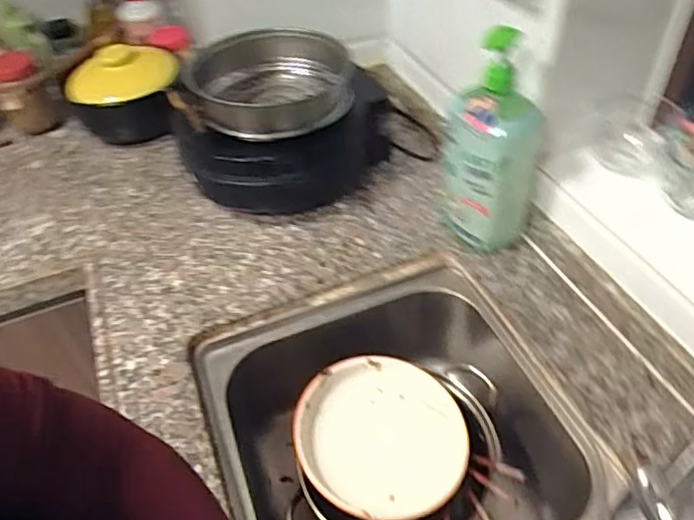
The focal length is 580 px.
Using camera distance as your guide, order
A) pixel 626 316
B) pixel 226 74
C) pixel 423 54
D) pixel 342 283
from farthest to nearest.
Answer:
1. pixel 423 54
2. pixel 226 74
3. pixel 342 283
4. pixel 626 316

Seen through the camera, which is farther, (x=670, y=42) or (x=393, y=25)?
(x=393, y=25)

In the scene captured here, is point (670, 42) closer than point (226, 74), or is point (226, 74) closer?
point (670, 42)

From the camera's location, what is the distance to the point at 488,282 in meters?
0.760

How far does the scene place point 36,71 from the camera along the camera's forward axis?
1.037m

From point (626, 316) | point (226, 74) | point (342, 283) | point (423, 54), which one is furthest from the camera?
point (423, 54)

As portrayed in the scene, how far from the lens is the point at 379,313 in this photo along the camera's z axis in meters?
0.784

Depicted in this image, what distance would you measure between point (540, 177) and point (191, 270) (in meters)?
0.493

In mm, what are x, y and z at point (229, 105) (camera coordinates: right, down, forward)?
(-155, -203, 756)

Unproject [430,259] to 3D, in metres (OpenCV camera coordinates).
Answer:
(0.117, -0.001, 0.808)

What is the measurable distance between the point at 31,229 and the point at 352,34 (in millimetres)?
653

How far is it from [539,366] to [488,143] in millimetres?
269

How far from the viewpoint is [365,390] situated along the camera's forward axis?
74.5 cm

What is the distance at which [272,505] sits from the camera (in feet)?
2.584

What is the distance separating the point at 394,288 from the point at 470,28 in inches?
15.61

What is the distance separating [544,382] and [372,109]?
458 millimetres

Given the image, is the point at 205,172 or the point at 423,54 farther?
the point at 423,54

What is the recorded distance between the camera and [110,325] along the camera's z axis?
750 millimetres

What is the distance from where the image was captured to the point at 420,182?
3.031ft

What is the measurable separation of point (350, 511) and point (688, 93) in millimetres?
697

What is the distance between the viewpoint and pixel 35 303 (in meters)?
0.848

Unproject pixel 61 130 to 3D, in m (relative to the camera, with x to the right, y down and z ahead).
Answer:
(-0.533, -0.243, 1.077)

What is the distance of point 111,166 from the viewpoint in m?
1.019
